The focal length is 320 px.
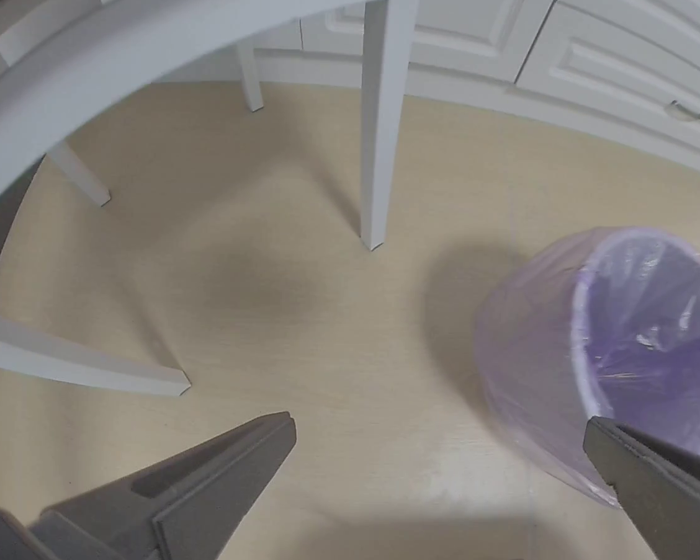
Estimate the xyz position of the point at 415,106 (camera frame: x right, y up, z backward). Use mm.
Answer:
(116, 342, -576)

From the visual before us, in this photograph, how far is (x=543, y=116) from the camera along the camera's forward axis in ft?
1.80

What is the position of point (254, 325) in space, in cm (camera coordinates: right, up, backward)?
(-13.0, -6.1, -44.1)

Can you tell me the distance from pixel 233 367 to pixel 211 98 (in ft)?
1.71

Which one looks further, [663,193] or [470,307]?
[663,193]

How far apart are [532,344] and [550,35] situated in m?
0.52

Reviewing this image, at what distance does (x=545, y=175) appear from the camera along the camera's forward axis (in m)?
0.51

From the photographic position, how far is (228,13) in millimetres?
113

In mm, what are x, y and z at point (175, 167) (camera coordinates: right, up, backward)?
(-316, 191, -540)

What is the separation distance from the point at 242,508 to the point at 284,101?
0.66 m

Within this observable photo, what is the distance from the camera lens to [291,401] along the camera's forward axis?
407 millimetres

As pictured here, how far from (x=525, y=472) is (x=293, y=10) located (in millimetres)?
520

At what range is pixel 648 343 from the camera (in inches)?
9.11

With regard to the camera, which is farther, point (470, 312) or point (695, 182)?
point (695, 182)

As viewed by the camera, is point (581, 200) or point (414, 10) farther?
point (581, 200)

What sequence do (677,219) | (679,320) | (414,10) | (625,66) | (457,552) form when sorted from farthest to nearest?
(677,219) → (625,66) → (457,552) → (679,320) → (414,10)

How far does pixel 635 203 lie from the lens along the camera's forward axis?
0.49 metres

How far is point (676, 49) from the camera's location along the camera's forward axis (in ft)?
0.94

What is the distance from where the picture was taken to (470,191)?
1.651 feet

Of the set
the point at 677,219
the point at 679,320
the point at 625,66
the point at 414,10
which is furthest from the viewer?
the point at 677,219

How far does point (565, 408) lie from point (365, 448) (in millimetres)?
264

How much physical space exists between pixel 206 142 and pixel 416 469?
2.038 ft

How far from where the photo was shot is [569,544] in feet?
1.00
